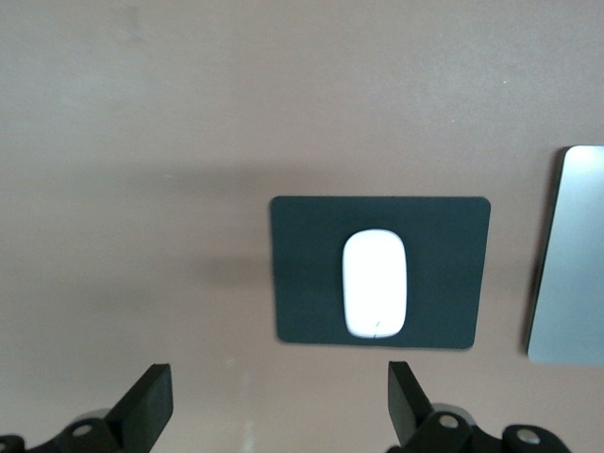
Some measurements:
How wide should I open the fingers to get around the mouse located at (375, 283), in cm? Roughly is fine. 6 centimetres or so.
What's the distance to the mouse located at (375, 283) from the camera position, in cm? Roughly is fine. Its depth is about 35 centimetres.
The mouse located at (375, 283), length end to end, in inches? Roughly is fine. 4 inches end to end.
